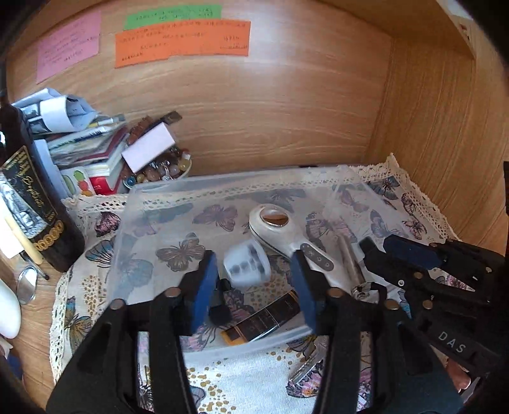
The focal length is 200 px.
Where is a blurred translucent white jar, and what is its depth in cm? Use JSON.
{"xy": [247, 266], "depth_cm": 15.7}
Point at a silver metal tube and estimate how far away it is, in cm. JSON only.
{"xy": [348, 261], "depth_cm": 19.8}
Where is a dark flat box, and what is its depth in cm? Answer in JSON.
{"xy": [267, 318], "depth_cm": 14.4}
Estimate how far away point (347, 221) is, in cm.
25.9
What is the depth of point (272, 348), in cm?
13.2
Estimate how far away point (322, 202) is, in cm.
28.8
